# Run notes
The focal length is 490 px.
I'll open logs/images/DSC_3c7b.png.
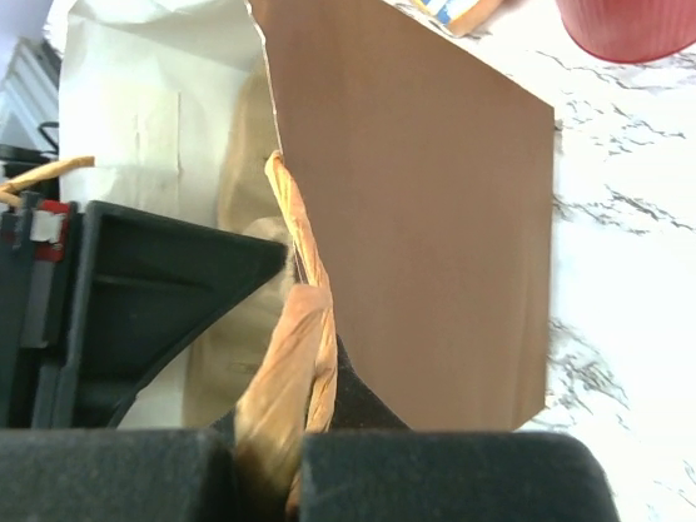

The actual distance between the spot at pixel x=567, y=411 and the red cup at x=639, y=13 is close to 26cm.
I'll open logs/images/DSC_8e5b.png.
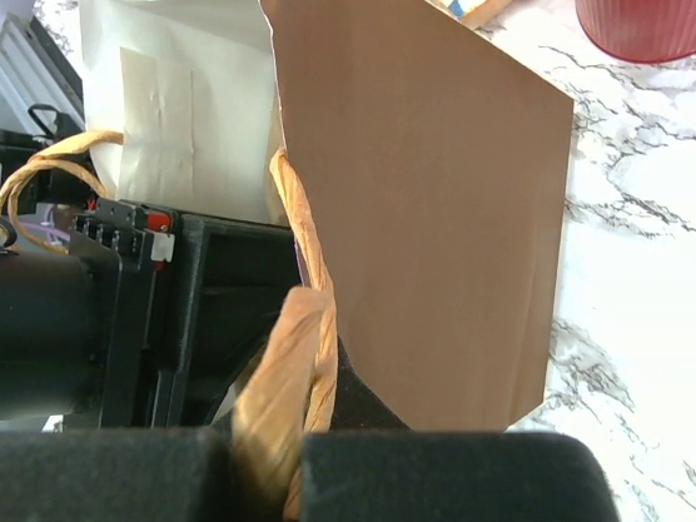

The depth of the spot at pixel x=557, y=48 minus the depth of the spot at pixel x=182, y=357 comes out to 19cm.
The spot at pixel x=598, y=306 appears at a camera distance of 34cm.
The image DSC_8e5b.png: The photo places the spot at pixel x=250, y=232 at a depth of 19cm.
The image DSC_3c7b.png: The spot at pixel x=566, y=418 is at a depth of 35cm.
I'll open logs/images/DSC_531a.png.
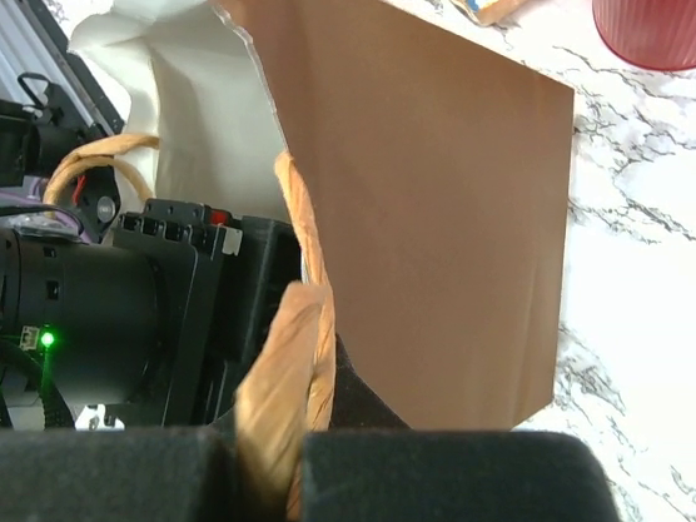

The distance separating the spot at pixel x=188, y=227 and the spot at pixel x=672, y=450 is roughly 35cm.
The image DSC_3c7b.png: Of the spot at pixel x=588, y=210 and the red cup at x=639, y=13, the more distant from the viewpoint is the spot at pixel x=588, y=210.
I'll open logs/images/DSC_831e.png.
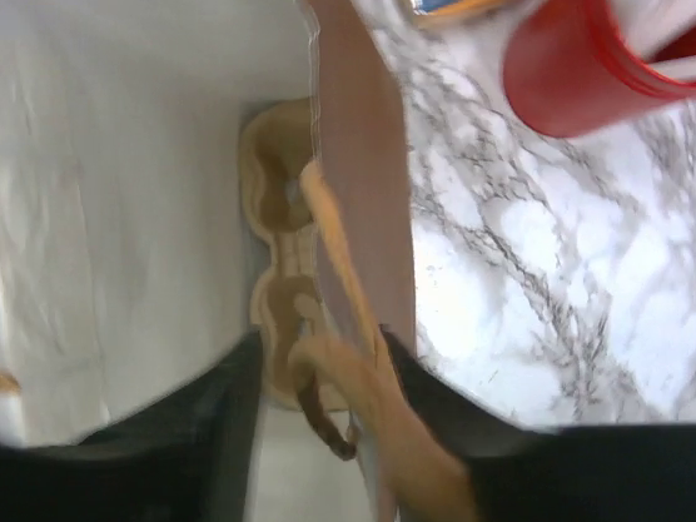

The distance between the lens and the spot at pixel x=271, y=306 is 37cm.
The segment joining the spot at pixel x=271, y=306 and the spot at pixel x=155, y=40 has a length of 23cm.
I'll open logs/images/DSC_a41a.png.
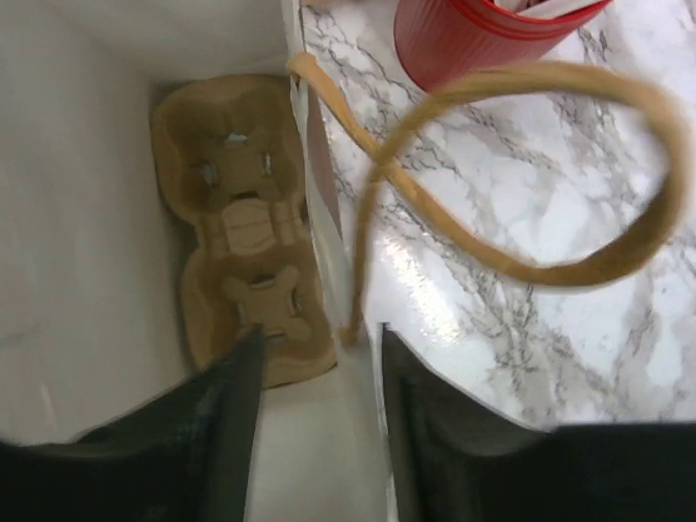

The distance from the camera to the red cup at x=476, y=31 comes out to 27cm.
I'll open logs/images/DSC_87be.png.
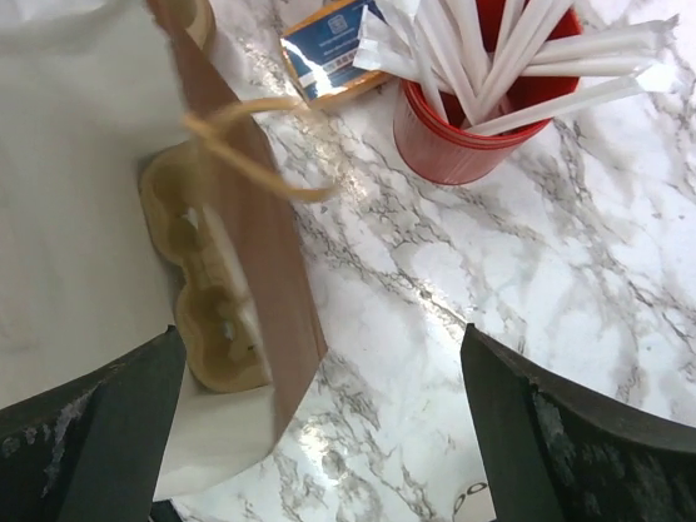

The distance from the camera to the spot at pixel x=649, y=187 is 44cm.
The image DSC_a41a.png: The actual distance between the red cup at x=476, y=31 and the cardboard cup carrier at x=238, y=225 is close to 19cm.
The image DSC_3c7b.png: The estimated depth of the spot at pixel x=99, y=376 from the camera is 16cm.
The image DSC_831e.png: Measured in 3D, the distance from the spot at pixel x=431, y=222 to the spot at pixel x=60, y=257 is 31cm.
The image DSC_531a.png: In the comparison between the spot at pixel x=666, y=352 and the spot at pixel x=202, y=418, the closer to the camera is the spot at pixel x=202, y=418.
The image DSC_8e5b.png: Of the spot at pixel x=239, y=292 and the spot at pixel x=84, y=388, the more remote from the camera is the spot at pixel x=239, y=292.
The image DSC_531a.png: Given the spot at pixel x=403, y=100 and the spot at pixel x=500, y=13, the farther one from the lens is the spot at pixel x=500, y=13.
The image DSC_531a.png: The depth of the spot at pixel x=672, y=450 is 33cm.
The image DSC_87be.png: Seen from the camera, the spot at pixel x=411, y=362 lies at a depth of 45cm.
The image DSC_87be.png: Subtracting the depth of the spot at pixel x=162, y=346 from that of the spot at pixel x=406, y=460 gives 32cm.
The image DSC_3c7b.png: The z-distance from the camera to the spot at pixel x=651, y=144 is 33cm.
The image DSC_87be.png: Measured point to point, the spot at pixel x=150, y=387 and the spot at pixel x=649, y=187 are 46cm apart.
